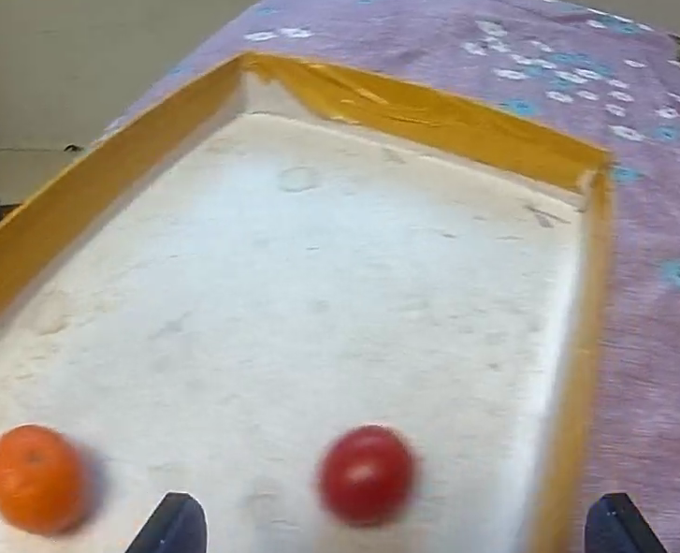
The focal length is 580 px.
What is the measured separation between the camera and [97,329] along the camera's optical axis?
0.734ft

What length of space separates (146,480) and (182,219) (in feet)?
0.453

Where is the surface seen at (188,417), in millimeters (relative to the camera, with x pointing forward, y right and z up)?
(198, -55, -50)

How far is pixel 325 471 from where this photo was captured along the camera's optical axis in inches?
6.52

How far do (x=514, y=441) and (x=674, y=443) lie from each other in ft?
0.232

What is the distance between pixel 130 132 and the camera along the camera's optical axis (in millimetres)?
268

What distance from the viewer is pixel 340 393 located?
0.687ft

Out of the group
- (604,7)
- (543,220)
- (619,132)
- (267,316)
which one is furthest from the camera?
(604,7)

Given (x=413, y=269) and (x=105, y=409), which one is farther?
(x=413, y=269)

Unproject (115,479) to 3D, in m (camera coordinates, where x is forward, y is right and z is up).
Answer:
(0.178, -0.078, -0.067)

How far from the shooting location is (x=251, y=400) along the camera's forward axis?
0.205m

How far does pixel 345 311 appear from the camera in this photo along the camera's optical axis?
24.0 cm

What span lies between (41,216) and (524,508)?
0.226 meters

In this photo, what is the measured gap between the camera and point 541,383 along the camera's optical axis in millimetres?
217

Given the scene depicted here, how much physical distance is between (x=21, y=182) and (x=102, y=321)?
5.709ft

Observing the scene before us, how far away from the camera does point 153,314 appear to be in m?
0.232

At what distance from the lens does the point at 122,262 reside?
0.253 m

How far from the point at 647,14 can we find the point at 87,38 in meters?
1.466

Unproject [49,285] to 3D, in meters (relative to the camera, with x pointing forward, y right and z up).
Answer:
(0.239, -0.133, -0.001)

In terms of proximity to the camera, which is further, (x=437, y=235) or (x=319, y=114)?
(x=319, y=114)

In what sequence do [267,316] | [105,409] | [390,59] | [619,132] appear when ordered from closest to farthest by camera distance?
1. [105,409]
2. [267,316]
3. [619,132]
4. [390,59]

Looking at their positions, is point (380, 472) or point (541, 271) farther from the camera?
point (541, 271)

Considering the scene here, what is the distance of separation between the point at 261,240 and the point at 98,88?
1.572 metres
